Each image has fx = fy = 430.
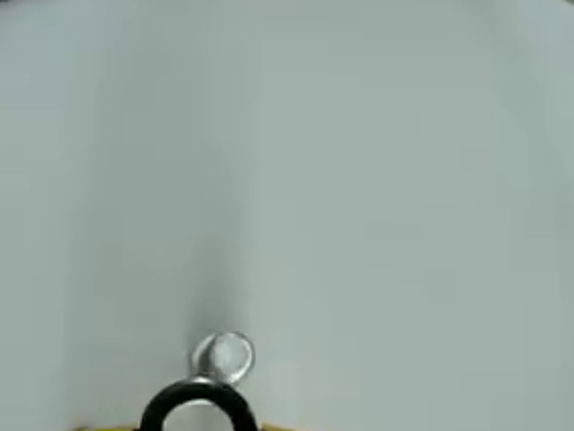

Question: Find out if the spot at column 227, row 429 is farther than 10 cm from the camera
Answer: Yes.

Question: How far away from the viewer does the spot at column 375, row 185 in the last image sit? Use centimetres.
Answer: 26.6

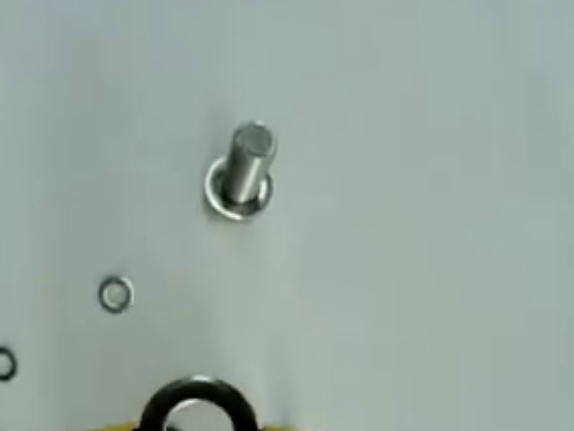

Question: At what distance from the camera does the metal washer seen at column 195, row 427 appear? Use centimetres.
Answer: 19.2

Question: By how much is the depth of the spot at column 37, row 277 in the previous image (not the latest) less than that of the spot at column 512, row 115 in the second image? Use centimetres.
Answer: 11.0

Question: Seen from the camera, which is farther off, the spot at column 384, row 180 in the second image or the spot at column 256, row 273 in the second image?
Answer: spot at column 384, row 180 in the second image

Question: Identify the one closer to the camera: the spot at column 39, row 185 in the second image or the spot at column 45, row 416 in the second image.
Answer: spot at column 45, row 416 in the second image

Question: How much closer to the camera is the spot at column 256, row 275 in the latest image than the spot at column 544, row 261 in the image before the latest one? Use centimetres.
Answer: 5.8

